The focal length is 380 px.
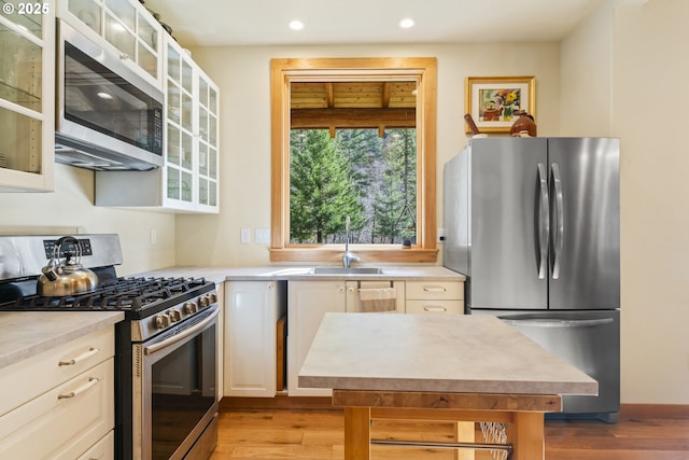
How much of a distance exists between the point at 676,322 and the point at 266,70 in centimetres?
351

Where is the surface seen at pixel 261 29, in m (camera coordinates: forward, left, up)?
(2.92, 0.64, 1.53)

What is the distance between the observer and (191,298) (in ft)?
6.10

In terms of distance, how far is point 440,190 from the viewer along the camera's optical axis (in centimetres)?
316

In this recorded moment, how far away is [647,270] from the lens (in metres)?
2.53

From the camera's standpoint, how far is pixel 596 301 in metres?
2.40

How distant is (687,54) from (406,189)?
2073 mm

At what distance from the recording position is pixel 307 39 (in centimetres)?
307

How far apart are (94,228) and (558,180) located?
2.76 m

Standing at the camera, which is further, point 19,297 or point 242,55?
point 242,55

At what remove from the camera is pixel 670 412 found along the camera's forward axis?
253 cm

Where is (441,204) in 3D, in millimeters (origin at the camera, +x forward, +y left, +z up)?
(3160, -806, 214)

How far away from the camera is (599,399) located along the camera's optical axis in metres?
2.39

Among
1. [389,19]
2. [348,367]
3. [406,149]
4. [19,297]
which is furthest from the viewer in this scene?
[406,149]

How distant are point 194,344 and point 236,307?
2.20 ft

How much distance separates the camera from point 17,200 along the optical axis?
1692 mm

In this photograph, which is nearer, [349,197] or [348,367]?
[348,367]

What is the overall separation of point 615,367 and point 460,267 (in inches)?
43.9

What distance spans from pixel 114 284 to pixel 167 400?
0.71 metres

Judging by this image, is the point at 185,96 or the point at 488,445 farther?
the point at 185,96

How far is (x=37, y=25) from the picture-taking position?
1.33 metres

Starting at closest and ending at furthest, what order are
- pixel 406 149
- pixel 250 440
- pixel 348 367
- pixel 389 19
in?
pixel 348 367 < pixel 250 440 < pixel 389 19 < pixel 406 149

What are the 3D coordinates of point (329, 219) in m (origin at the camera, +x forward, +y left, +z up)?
(3.34, 0.13, 0.09)
